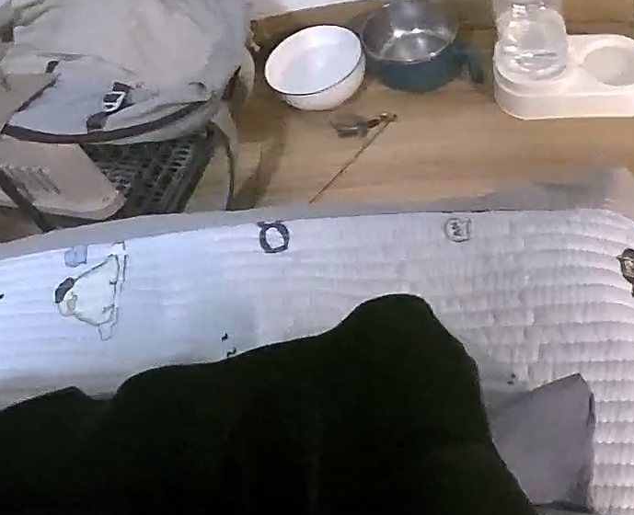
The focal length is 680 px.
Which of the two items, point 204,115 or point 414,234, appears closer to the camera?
point 414,234

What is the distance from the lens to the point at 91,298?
0.415 m

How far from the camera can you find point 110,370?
0.383 m

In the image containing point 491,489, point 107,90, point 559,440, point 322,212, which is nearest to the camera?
point 491,489

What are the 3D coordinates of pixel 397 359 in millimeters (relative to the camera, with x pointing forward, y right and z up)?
(205, 25, -30)

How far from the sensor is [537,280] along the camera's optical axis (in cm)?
32.1

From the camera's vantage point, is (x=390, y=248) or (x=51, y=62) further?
(x=51, y=62)

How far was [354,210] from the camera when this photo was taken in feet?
1.264

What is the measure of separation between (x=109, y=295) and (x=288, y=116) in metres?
0.656

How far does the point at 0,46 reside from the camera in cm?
85.5

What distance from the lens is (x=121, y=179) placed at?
85.7 centimetres

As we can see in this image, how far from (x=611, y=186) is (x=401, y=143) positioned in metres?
0.599

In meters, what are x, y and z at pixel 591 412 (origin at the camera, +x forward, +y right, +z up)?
(0.256, 0.112, -0.058)

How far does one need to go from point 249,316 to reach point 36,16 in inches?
27.73

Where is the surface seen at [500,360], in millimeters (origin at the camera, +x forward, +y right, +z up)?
(309, 86, -46)

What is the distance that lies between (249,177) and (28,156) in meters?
0.312

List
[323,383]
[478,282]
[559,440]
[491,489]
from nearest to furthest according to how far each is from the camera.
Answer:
[491,489], [323,383], [559,440], [478,282]

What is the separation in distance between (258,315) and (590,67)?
2.374 feet

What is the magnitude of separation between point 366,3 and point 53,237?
2.302 ft

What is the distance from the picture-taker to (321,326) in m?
0.347

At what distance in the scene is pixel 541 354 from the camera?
11.95 inches

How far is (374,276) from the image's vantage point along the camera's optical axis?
1.152 feet

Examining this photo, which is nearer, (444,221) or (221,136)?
(444,221)
